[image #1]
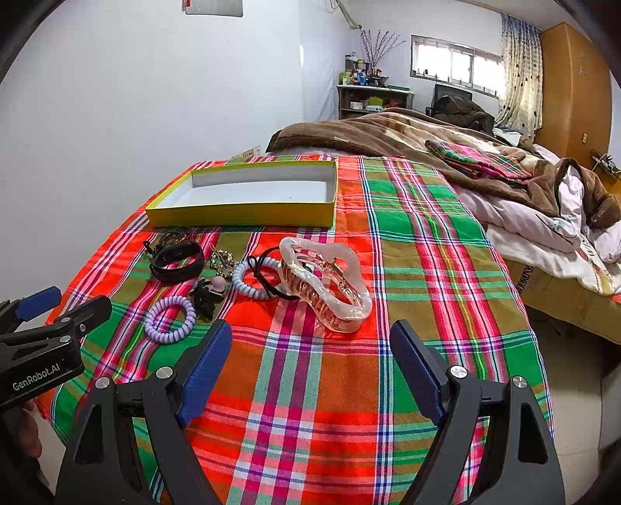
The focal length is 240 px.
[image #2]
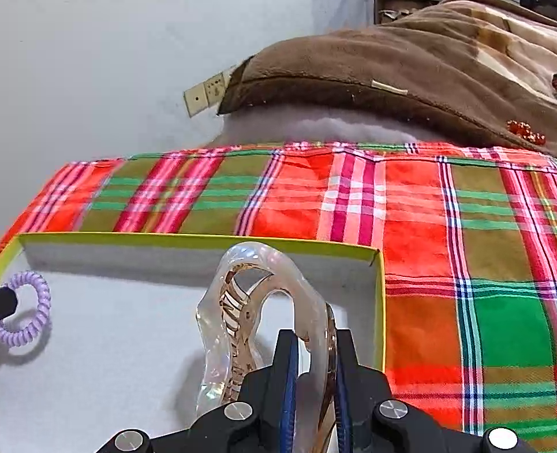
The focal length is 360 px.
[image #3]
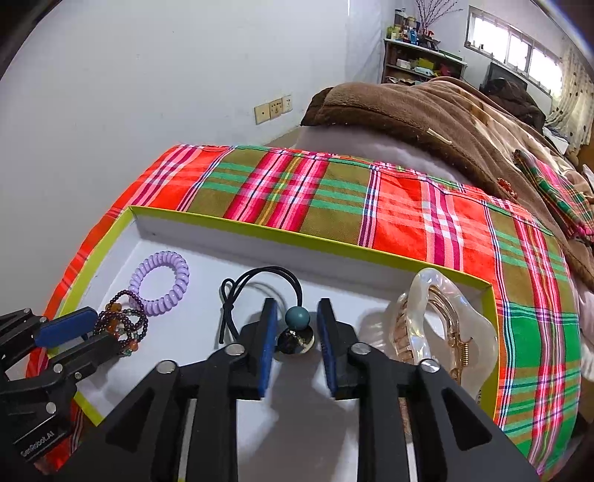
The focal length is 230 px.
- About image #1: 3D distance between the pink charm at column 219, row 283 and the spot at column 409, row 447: 206 mm
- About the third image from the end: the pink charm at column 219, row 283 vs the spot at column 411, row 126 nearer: the pink charm at column 219, row 283
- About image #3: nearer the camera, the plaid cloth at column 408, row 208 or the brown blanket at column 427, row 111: the plaid cloth
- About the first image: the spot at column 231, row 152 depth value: 1194 mm
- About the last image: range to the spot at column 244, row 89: 765 mm
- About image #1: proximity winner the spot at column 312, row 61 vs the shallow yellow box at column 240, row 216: the shallow yellow box at column 240, row 216
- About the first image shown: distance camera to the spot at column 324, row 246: 197 mm
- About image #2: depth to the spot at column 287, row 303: 188 mm
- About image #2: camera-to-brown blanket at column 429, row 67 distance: 389 mm
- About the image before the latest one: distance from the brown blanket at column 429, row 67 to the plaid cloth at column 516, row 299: 337 mm
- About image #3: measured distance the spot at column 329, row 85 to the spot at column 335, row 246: 1443 mm
